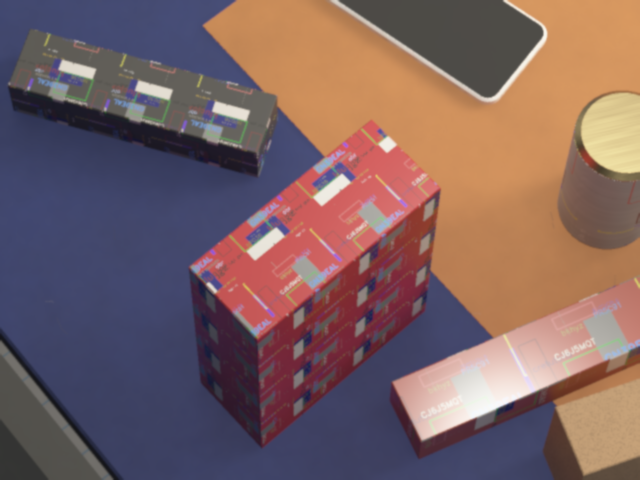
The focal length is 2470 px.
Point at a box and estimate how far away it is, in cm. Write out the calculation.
Pixel: (144, 102)
Edge pixels: (15, 67), (271, 137)
Size in pixels = sqrt((271 - 15)^2 + (137 - 67)^2) = 265 px
True size ≈ 18.5 cm
Distance = focal length * true size / size in pixels = 2470 * 18.5 / 265 = 172.4 cm
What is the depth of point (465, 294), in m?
1.700
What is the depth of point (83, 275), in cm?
170.4
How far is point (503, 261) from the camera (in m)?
1.710
